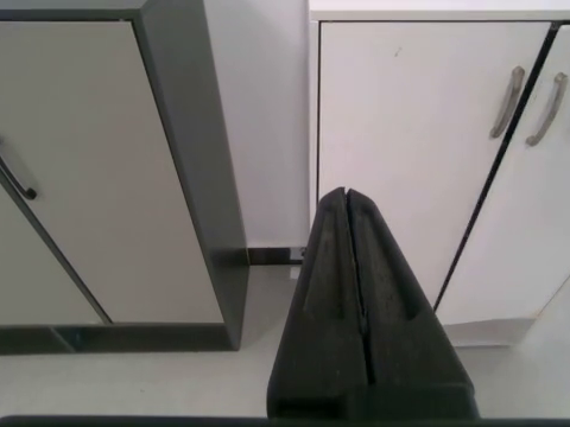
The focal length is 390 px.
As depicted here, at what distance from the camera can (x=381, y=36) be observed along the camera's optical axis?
39.3 centimetres

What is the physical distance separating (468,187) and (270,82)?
0.399 metres

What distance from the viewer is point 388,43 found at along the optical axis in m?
0.397

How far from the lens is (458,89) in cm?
43.1

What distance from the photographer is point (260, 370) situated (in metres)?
0.872

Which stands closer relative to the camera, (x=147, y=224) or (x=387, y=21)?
(x=387, y=21)

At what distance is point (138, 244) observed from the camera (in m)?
0.640

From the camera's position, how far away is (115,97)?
458 mm

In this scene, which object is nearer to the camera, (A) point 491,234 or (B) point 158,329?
(A) point 491,234

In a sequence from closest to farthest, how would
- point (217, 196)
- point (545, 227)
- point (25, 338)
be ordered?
point (545, 227)
point (217, 196)
point (25, 338)

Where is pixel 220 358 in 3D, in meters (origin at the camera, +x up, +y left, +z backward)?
(-0.335, 0.147, -0.896)

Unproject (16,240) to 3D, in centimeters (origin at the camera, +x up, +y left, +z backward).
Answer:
(-4.3, 42.1, -63.7)

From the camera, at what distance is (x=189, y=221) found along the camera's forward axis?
60.0 cm

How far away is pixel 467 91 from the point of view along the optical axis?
1.417ft

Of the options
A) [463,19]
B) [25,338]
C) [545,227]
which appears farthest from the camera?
[25,338]

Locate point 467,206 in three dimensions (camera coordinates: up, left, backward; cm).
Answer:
(1.0, -27.3, -55.6)

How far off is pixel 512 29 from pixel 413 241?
0.330 metres

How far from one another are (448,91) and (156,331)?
0.773 m

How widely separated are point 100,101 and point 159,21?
11.3 cm

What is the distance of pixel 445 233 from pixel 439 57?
0.290m

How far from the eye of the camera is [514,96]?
43.2 centimetres

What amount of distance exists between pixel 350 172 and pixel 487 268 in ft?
1.131

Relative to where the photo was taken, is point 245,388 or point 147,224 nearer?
point 147,224
